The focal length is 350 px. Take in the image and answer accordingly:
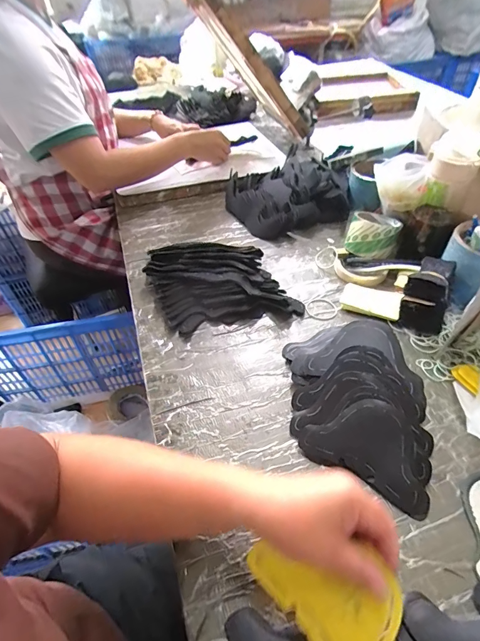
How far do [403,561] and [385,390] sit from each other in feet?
0.554

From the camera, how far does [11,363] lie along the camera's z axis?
845mm

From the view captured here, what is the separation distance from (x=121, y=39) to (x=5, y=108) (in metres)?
1.810

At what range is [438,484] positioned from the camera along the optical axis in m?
0.391

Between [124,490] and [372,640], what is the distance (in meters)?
0.225

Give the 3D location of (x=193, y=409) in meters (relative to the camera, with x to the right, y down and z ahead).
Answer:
(-0.060, 0.115, 0.458)

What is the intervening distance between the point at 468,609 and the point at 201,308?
0.458 metres

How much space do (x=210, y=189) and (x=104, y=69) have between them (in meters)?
2.032

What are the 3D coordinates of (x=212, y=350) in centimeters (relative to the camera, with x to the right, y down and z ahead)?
(-4.2, 4.4, 52.8)

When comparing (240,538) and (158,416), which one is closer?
(240,538)

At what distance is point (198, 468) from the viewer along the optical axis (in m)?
0.310

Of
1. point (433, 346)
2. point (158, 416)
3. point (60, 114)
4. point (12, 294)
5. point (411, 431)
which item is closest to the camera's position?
point (411, 431)

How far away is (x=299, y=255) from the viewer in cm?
68.4

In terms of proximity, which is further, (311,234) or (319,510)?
(311,234)

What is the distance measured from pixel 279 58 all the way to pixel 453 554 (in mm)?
1434

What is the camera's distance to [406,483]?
377mm

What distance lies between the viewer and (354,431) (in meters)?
0.406

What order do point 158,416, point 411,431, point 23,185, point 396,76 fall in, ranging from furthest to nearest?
point 396,76 > point 23,185 > point 158,416 > point 411,431

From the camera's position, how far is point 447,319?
1.790 ft

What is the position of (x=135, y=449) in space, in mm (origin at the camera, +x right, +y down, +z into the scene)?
(-99, 121, 334)

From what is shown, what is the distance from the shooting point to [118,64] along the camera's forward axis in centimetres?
220.8

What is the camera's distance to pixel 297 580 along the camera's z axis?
29.0cm
